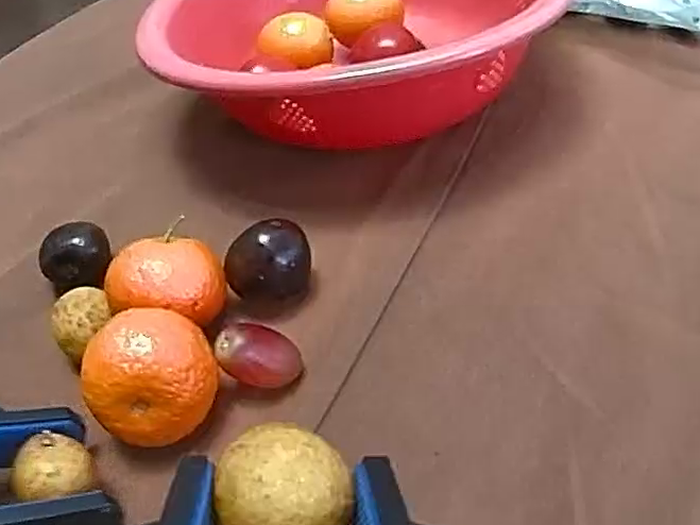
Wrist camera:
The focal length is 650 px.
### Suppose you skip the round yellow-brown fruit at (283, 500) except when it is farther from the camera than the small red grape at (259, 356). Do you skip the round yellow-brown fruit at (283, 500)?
yes

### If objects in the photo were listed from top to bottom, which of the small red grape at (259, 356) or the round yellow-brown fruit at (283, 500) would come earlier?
the small red grape

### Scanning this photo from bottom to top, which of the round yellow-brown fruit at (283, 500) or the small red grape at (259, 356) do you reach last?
the small red grape

